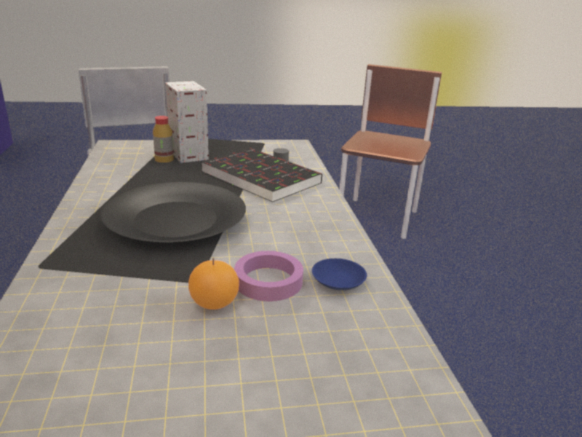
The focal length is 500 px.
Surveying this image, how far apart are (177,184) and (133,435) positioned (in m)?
0.60

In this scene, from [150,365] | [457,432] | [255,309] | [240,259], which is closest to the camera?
[457,432]

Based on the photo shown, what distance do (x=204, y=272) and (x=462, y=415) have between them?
0.35m

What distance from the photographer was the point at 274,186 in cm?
102.9

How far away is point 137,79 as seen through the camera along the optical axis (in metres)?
2.47

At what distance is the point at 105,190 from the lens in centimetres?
102.8

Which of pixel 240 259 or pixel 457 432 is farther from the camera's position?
pixel 240 259

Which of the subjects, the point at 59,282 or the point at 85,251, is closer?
the point at 59,282

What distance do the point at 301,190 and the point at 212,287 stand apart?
0.47 m

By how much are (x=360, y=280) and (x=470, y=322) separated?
5.169 feet

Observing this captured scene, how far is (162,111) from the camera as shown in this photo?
8.490ft

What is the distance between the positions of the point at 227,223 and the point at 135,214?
0.18 meters

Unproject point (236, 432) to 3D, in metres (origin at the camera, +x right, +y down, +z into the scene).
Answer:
(-0.054, 0.215, 0.504)

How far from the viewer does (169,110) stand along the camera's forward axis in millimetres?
1199

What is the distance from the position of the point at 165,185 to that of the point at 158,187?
16mm

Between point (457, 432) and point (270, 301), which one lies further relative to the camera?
point (270, 301)

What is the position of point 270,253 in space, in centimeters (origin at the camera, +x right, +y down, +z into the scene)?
(-3.1, 5.4, 78.3)

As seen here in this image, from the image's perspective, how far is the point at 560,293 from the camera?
2.37 m

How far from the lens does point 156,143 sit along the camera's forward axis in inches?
46.11

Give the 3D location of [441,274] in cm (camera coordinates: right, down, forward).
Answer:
(74.6, 27.5, 248.0)

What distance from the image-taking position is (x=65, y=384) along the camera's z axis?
1.806 ft

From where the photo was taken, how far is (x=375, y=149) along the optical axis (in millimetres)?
2729

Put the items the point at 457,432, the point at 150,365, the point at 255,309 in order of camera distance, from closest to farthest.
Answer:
the point at 457,432
the point at 150,365
the point at 255,309
